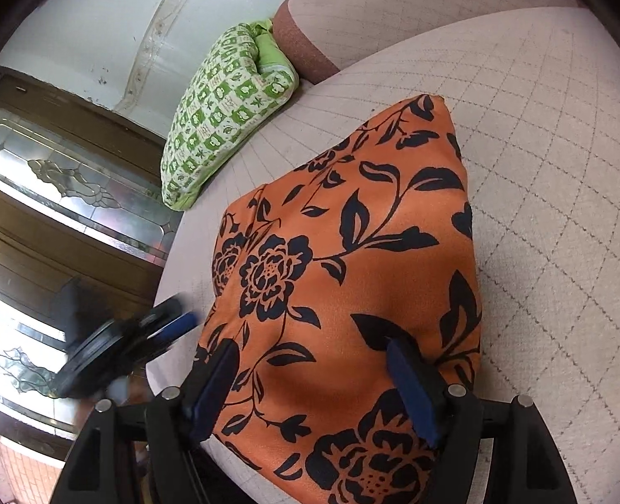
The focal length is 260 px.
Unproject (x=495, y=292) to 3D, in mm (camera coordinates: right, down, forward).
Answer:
(113, 22, 124)

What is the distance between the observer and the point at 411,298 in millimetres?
106

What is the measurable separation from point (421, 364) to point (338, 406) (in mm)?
48

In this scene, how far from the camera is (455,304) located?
9.6 cm

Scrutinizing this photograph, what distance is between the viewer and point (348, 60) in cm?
40.9

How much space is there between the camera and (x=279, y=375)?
127 mm

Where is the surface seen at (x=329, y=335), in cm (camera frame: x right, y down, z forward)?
(1.0, 4.1, 12.0)

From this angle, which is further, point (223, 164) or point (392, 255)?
point (223, 164)

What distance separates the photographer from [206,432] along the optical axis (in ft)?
0.213

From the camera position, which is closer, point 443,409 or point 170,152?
point 443,409

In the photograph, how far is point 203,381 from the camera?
0.077 metres

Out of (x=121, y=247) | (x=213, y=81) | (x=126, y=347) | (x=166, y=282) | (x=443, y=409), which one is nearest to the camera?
(x=443, y=409)

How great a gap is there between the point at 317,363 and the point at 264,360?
1.39 inches

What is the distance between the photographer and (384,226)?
12.6 cm

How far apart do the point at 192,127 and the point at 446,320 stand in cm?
64.8

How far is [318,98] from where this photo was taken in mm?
422

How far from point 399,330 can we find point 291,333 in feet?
0.194
